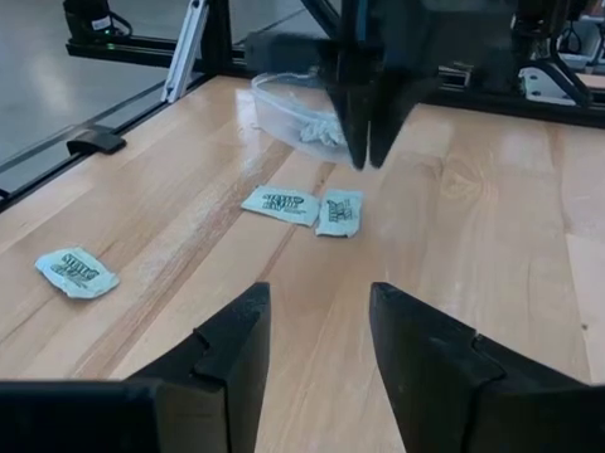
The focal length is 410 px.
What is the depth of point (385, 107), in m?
0.287
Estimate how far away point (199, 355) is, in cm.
6.5
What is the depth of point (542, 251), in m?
0.284
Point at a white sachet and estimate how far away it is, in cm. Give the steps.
Location: (290, 205)
Opposite edges: (251, 194), (318, 213)
Span in the image = √((318 − 251)² + (213 − 194)²) = 70 px
True span ≈ 5.9 cm
Distance = focal length × true span / span in the image = 410 × 5.9 / 70 = 34.6 cm
